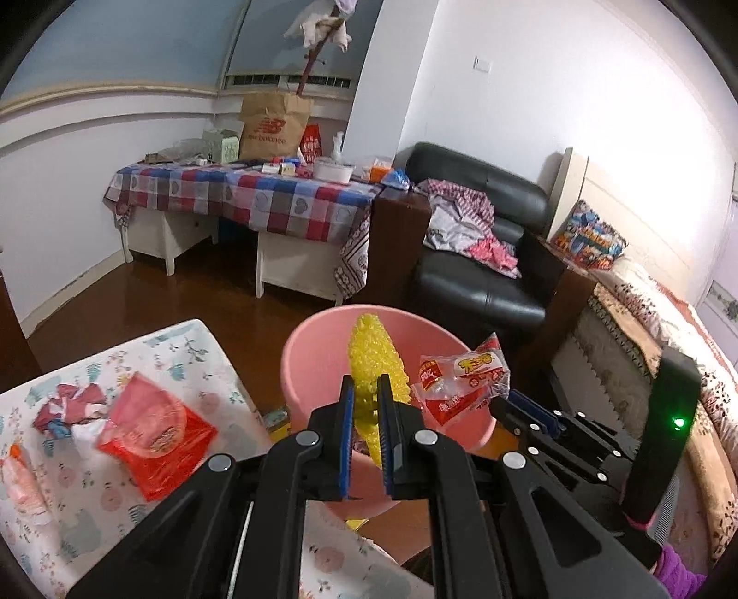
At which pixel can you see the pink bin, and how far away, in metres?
(302,369), 0.291 metres

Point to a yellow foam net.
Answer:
[374, 364]

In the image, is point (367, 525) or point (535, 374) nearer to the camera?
point (367, 525)

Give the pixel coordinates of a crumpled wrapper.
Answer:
[69,408]

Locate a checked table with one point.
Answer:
(249, 193)

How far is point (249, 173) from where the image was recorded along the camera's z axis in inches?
35.41

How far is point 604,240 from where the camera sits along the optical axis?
3.527 feet

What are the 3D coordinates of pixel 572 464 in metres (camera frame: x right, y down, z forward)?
(0.121, 0.089, 0.117)

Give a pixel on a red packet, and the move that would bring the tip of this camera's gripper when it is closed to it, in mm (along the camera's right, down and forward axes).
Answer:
(154, 426), offset (-164, 53, 31)

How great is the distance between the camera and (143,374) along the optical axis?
22.2cm

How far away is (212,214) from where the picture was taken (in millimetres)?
957

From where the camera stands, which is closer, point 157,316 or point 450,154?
point 157,316

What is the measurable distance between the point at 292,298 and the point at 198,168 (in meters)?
0.72

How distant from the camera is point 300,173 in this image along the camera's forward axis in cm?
102.5

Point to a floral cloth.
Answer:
(193, 360)

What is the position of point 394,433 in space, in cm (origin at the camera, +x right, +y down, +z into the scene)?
(0.8, 3.7, 8.2)

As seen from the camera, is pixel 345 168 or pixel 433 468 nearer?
pixel 433 468

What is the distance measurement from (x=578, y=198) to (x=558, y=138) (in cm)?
38.5

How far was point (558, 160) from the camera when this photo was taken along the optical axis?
1204mm

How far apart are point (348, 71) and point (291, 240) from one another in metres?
1.13

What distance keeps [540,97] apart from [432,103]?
0.66 m

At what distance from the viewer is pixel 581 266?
3.384 ft

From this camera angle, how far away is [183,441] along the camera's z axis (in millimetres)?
173
